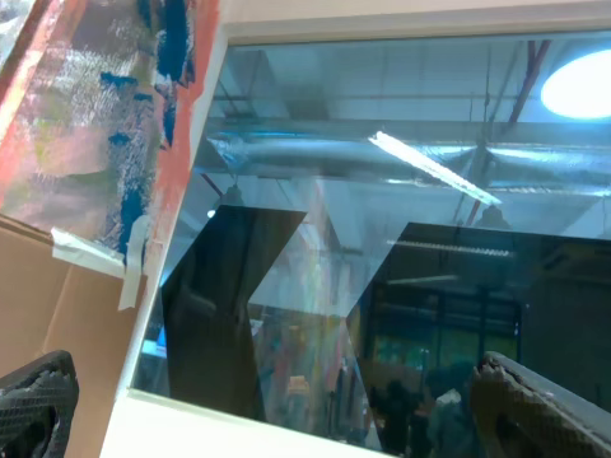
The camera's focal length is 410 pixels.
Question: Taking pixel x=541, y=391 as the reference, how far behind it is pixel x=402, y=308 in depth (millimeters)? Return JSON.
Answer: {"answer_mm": 703}

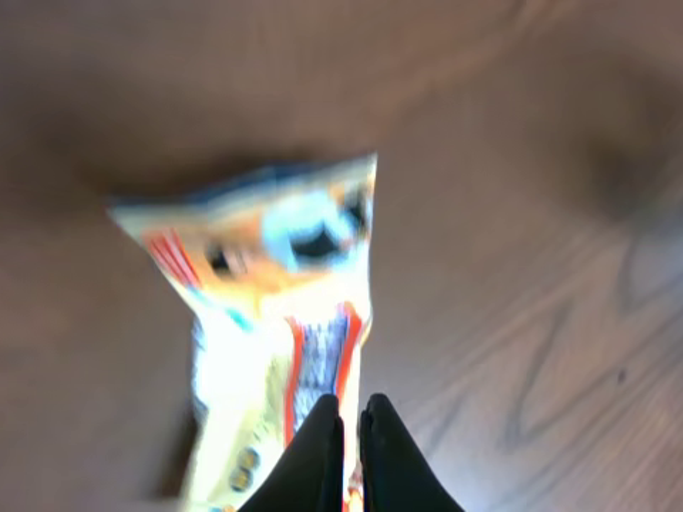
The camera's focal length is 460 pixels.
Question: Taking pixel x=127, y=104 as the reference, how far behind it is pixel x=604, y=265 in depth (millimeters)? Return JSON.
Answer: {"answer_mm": 73}

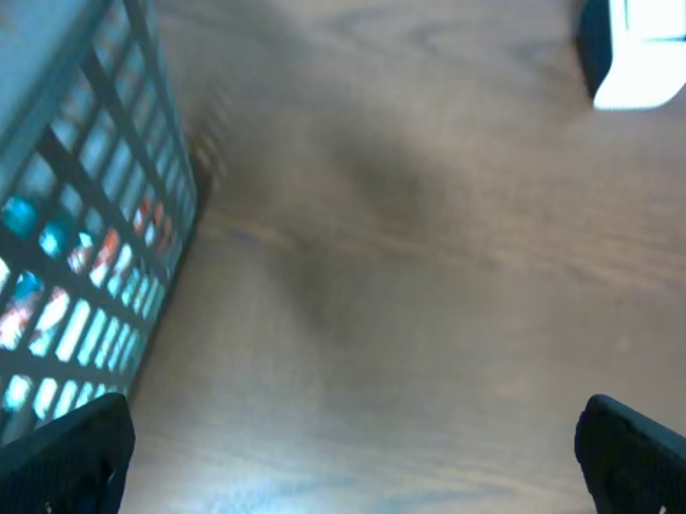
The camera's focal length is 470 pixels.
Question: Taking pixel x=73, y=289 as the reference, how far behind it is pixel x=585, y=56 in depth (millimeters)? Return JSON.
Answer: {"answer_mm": 270}

